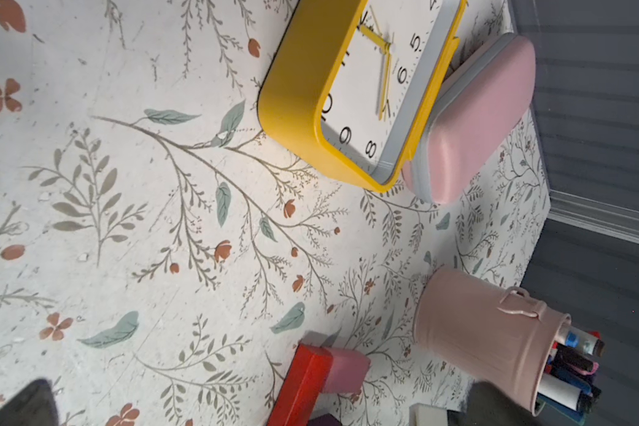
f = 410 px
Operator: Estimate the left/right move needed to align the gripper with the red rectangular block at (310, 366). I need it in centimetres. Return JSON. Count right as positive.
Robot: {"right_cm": 3.3}
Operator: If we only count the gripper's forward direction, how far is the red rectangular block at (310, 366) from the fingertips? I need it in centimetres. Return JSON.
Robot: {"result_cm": 13.7}
